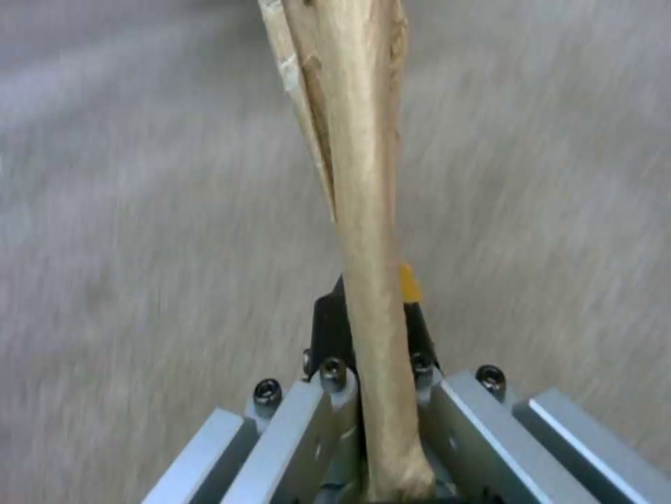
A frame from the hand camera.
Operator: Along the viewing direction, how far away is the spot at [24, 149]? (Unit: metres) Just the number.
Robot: 0.295
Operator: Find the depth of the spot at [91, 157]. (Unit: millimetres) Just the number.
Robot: 281
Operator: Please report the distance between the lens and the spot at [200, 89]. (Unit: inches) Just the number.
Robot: 12.5
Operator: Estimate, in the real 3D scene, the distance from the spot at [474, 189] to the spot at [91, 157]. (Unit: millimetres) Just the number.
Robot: 298
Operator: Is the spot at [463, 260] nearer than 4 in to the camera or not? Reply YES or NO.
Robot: NO
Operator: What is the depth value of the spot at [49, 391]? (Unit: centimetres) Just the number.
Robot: 18.5
